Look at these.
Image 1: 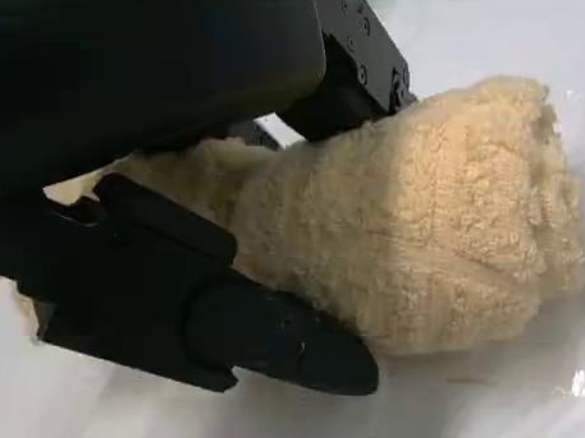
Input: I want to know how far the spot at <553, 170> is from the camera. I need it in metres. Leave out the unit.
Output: 0.109
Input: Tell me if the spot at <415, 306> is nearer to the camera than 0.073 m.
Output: no
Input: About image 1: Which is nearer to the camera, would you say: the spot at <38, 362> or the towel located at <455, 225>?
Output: towel located at <455, 225>
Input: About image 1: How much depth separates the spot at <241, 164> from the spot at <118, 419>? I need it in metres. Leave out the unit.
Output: 0.046
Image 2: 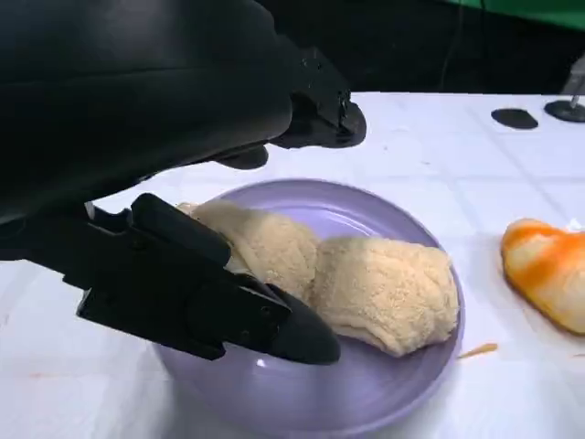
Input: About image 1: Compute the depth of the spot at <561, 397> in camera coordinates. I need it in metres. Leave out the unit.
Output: 0.113
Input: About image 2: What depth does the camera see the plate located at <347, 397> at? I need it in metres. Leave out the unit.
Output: 0.192
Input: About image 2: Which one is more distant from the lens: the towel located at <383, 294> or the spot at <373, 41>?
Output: spot at <373, 41>
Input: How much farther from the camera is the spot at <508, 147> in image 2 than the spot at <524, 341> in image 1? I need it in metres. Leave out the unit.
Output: 0.284
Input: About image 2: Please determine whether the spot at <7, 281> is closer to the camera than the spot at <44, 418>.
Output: no
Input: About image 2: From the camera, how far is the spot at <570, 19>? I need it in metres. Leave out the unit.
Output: 0.664
